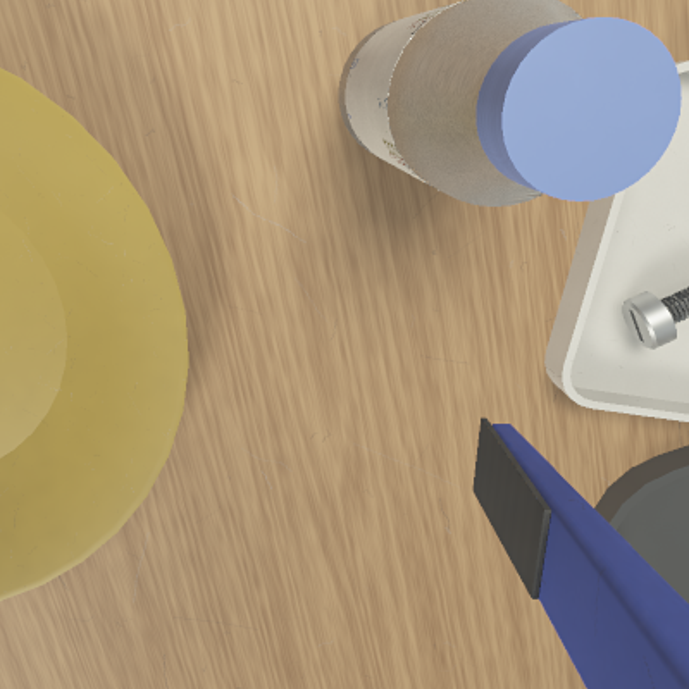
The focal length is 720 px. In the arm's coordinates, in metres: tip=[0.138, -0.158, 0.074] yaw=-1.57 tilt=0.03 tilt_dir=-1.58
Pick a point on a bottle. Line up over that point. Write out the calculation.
Bottle: at (514, 99)
Spot straight below the gripper: (194, 217)
Gap right in the image ~ 0.058 m
Gap up in the image ~ 0.045 m
Image right, in the arm's axes = (cos(yaw), sin(yaw)) = (cos(-1.57), sin(-1.57)) = (0.001, -1.000)
Image up, in the arm's axes = (-sin(yaw), cos(yaw)) = (1.000, 0.001)
Move = gap right * image right + gap up * image up = 0.058 * (0.001, -1.000) + 0.045 * (1.000, 0.001) = (0.045, -0.058) m
Goal = tip + move = (0.138, -0.158) + (0.045, -0.058) = (0.183, -0.216) m
Length of the move = sqrt(0.045**2 + (-0.058)**2) = 0.073 m
Lined up to begin with (within 0.02 m)? 0.073 >= 0.02, so no
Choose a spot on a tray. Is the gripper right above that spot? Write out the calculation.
Tray: at (679, 247)
Spot straight below the gripper: (194, 217)
Gap right in the image ~ 0.171 m
Gap up in the image ~ -0.009 m
Image right, in the arm's axes = (cos(yaw), sin(yaw)) = (cos(-1.57), sin(-1.57)) = (0.001, -1.000)
Image up, in the arm's axes = (-sin(yaw), cos(yaw)) = (1.000, 0.001)
Move = gap right * image right + gap up * image up = 0.171 * (0.001, -1.000) + (-0.009) * (1.000, 0.001) = (-0.009, -0.171) m
Goal = tip + move = (0.138, -0.158) + (-0.009, -0.171) = (0.129, -0.329) m
Length of the move = sqrt((-0.009)**2 + (-0.171)**2) = 0.171 m
Lined up (within 0.02 m)? 0.171 >= 0.02, so no
